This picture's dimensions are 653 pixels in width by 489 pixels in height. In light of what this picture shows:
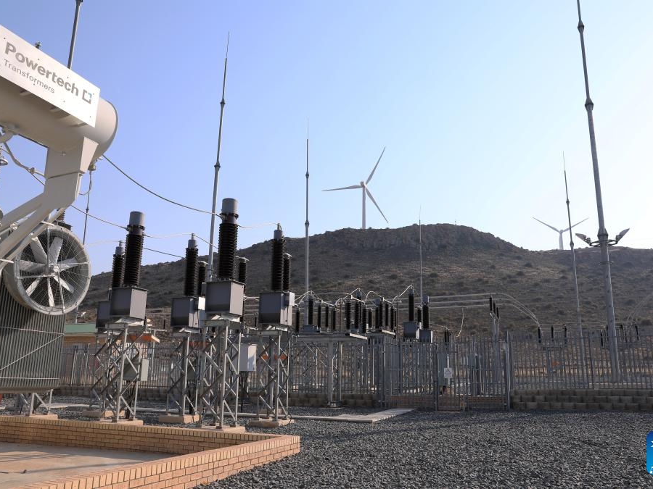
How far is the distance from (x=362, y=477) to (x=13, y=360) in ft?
25.0

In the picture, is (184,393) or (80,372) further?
(80,372)

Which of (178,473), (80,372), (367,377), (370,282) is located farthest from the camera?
(370,282)

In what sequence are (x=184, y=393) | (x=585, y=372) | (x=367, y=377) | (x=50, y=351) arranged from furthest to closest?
(x=367, y=377)
(x=585, y=372)
(x=184, y=393)
(x=50, y=351)

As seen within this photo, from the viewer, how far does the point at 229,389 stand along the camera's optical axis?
1390 centimetres

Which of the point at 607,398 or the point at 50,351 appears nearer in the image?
the point at 50,351

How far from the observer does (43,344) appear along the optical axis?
12.1 metres

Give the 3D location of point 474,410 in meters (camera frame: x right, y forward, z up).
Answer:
(5.11, 19.58, -5.75)

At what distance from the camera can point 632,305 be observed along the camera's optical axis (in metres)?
59.1

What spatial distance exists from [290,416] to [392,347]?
22.6 feet

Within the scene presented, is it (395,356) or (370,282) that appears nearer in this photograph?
(395,356)

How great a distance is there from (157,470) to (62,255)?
6.69 metres

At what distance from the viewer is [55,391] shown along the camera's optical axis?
2923 cm

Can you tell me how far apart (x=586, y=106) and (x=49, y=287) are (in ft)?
71.2

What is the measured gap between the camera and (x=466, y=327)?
178ft

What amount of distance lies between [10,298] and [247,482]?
22.5 feet

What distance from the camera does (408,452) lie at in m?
10.2

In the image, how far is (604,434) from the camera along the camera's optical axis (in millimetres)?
12250

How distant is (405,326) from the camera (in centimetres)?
2702

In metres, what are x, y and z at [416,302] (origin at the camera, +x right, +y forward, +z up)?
(9.34, 58.49, -6.00)

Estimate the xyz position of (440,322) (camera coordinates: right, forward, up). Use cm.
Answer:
(1163, 5759, -790)

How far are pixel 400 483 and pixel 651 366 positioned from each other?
15.5 metres

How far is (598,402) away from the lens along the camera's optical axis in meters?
18.6
